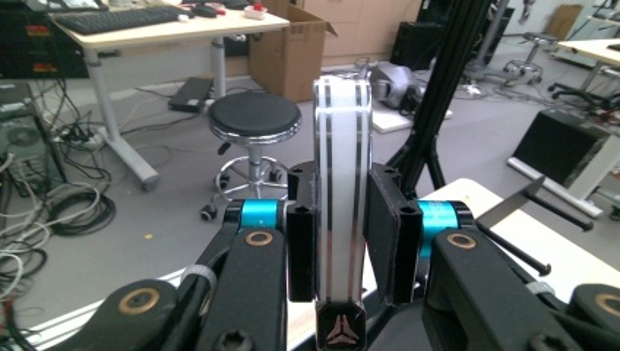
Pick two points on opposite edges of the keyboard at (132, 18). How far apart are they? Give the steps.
Real span ≈ 41.1 cm
Edges: (64, 26), (187, 13)
Span in the image = √((187 - 64)² + (26 - 13)²) = 124 px
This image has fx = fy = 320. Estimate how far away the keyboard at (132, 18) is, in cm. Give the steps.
Depth = focal length × real span / span in the image = 320 × 41.1 / 124 = 106.1 cm
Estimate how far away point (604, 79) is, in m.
2.982
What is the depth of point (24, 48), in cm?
200.2
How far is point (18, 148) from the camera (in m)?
1.145
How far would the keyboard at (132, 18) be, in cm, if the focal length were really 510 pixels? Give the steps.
Depth = focal length × real span / span in the image = 510 × 41.1 / 124 = 169.0 cm
